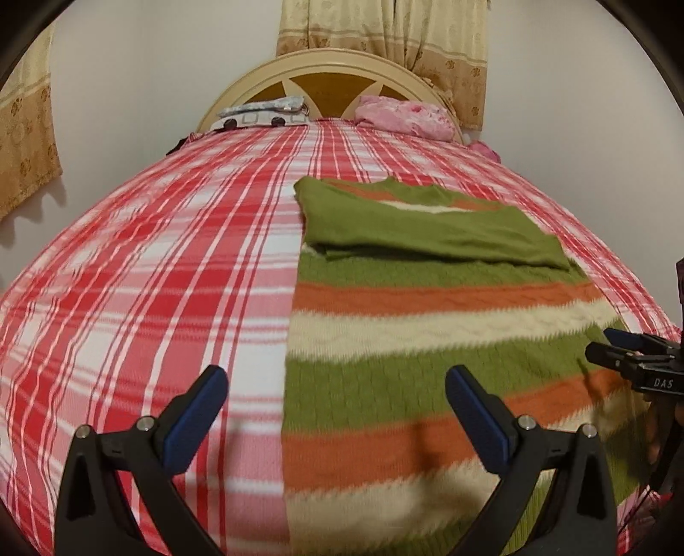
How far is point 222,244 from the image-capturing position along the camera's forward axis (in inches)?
10.33

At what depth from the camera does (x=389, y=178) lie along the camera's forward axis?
40.8 cm

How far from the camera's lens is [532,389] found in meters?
0.133

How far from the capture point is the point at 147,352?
0.502 feet

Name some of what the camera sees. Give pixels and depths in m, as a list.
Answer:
- striped sweater [427,342]: 0.167 m
- cream headboard [329,72]: 1.119 m
- pink pillow [402,117]: 1.042 m
- patterned pillow [260,113]: 1.071 m

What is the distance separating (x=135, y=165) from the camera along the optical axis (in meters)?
1.283

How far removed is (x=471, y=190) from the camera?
0.451 meters

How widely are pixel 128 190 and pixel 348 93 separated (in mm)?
1337

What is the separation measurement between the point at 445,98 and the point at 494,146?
1.661ft

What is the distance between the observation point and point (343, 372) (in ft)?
0.496

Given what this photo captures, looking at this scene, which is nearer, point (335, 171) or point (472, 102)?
point (335, 171)

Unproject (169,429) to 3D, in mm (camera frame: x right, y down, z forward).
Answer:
(-52, 43, 61)

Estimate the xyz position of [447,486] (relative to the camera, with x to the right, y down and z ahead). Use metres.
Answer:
(0.059, 0.102, 0.099)

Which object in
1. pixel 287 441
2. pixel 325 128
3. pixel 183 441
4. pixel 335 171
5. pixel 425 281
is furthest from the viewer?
pixel 325 128

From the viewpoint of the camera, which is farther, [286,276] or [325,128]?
[325,128]

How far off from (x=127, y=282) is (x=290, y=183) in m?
0.293

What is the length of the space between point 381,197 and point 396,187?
5.8 cm

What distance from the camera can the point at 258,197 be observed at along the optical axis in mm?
357
